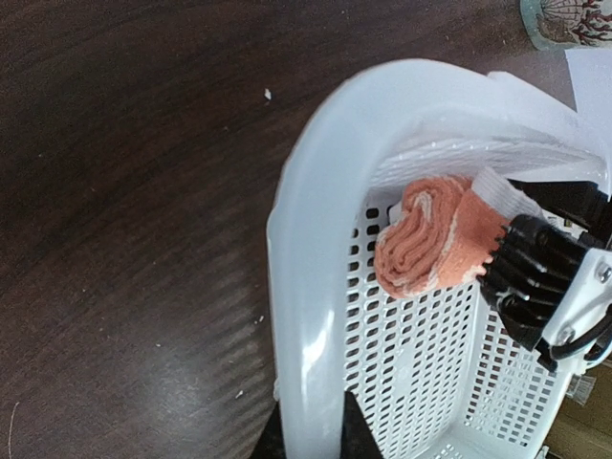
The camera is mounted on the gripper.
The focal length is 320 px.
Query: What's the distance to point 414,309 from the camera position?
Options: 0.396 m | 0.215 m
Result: 0.215 m
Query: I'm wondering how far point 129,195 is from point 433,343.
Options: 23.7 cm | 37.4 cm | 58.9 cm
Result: 23.7 cm
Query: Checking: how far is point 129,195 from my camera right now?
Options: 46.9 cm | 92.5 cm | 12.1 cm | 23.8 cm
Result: 12.1 cm
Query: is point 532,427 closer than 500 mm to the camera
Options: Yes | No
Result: Yes
